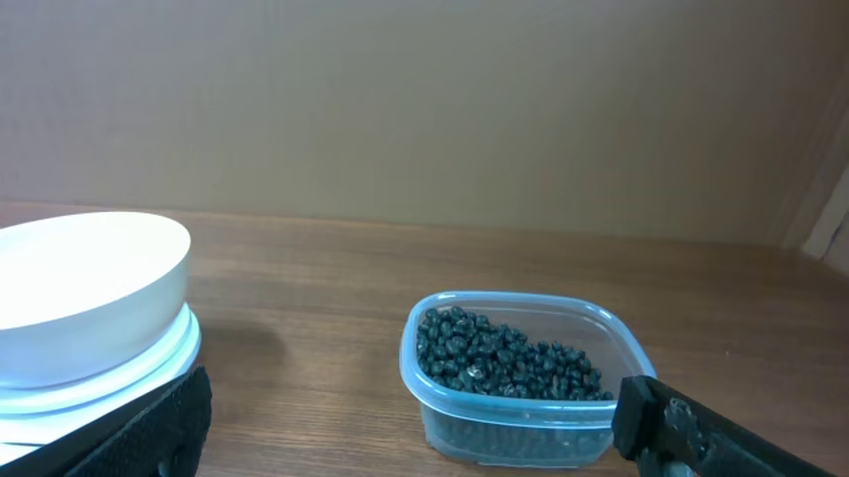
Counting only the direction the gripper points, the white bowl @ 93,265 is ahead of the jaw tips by 25 centimeters.
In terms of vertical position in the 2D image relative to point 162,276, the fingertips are further down.
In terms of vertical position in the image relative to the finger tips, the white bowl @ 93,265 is further up.
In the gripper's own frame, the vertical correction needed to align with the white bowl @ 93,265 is 10 centimeters down.
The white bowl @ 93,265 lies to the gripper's left.
